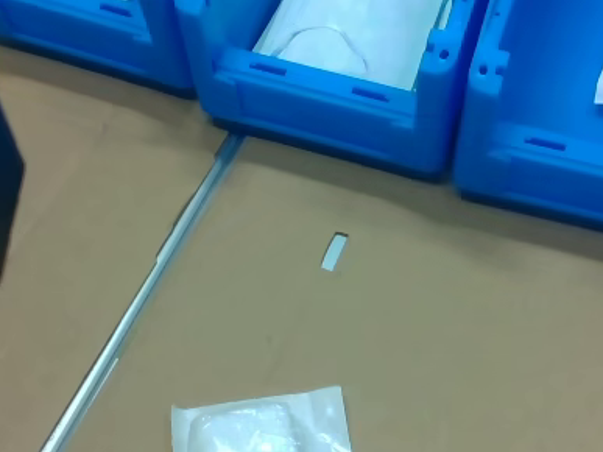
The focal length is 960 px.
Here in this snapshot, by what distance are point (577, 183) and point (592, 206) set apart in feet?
0.071

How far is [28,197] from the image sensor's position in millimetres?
554

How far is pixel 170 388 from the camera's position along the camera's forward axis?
1.567 feet

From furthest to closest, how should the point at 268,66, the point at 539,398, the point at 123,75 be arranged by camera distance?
the point at 123,75
the point at 268,66
the point at 539,398

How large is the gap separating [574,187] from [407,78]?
11.9 cm

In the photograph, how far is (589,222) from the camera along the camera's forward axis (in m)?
0.533

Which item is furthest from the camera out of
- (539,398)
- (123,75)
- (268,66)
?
(123,75)

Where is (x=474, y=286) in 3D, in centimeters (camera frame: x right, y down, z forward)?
(9.3, 3.2, 51.8)

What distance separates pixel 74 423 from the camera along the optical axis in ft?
1.529

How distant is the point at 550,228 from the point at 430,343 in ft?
0.347

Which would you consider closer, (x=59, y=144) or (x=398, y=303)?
(x=398, y=303)

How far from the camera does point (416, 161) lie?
0.546m

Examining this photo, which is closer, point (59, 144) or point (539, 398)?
point (539, 398)

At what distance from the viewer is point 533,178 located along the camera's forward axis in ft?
1.679

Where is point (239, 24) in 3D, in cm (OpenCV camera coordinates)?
(-3.5, -11.5, 55.7)

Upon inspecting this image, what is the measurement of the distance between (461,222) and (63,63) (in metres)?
0.274

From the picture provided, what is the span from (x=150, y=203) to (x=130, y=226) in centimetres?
2.0

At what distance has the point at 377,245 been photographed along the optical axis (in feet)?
1.755

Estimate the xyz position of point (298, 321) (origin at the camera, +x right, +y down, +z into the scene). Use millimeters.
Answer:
(-2, 50, 503)

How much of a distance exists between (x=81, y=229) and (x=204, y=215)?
2.70 inches

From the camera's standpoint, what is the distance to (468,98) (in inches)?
18.72

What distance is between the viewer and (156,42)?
0.559m

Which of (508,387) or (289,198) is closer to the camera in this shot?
(508,387)
